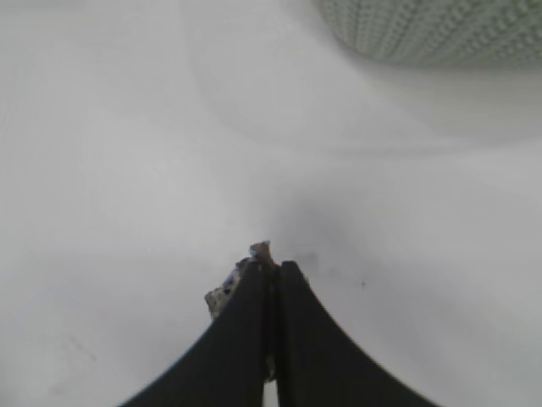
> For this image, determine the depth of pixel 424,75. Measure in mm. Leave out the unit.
149
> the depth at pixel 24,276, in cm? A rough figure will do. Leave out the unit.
16
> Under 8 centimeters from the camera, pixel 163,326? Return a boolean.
False
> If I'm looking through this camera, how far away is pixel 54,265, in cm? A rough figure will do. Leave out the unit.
16
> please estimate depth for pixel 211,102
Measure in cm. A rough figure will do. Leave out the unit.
16
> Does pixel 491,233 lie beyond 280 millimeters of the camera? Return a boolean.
False
